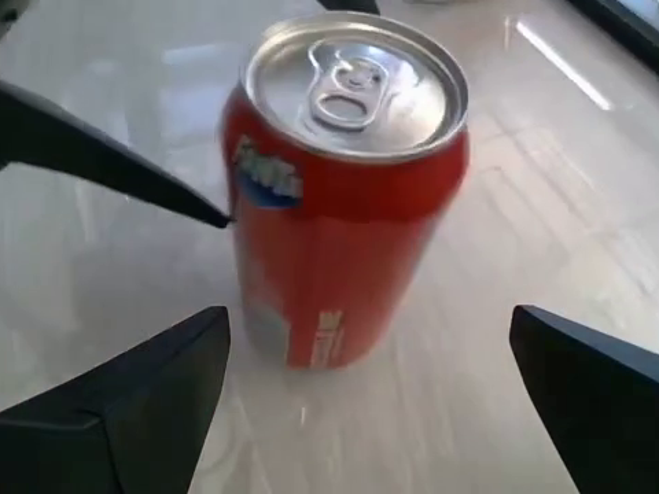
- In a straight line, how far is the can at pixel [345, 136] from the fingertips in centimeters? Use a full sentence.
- The Euclidean distance from the gripper fingertips to the can is 4.5 cm.
